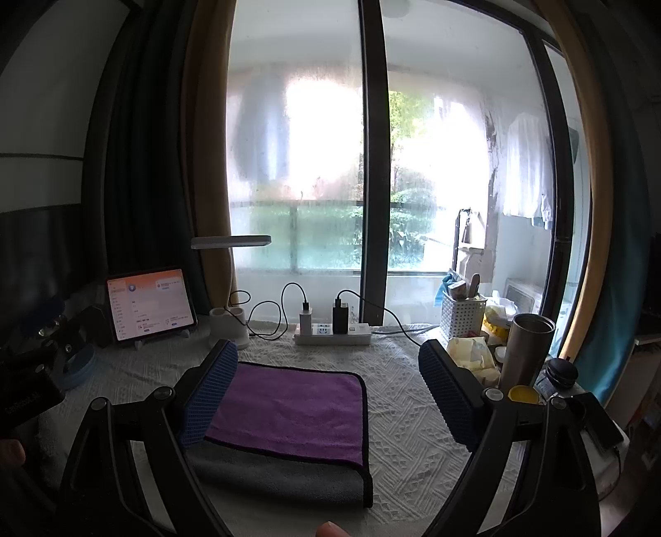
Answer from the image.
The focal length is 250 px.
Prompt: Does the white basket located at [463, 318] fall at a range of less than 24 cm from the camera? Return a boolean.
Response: false

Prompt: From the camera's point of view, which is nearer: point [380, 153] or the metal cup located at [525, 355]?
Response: the metal cup located at [525, 355]

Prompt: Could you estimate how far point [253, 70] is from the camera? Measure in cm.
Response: approx. 63.0 cm

